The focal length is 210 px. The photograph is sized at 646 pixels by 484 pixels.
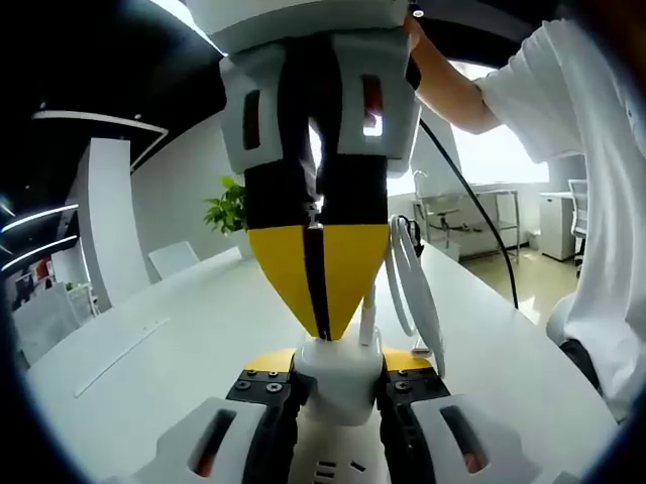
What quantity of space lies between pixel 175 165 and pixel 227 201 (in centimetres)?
250.5

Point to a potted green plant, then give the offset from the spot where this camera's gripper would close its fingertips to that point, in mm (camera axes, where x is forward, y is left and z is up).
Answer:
(227, 211), offset (637, 416, 211)

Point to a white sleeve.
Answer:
[564, 112]

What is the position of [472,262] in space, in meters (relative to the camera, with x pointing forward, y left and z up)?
(2.112, -1.629, -0.128)

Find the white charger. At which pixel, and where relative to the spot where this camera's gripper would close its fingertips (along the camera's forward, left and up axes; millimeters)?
[338, 371], offset (-51, -5, 4)

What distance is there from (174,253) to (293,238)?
1.527m

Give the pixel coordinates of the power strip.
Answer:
[326, 468]

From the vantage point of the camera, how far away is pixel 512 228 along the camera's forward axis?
174.9cm

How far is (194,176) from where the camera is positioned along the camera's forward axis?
7.307ft

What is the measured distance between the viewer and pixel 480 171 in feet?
6.220

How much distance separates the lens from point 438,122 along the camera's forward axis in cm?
181.8

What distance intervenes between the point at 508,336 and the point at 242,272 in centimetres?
64.9

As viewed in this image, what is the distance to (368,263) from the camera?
0.069m

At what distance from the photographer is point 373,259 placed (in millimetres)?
69

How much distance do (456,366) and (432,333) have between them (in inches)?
3.87

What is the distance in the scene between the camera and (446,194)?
6.474ft

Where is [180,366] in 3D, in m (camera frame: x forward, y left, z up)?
(0.182, 0.187, -0.140)

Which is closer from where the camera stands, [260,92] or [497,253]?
[260,92]

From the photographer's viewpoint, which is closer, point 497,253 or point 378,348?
point 378,348

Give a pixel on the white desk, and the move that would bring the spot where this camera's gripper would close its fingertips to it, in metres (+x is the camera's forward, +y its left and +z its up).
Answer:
(182,343), offset (0.111, 0.220, -0.085)

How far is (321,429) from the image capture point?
0.342 feet

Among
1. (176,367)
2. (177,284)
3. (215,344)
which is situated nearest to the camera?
(176,367)
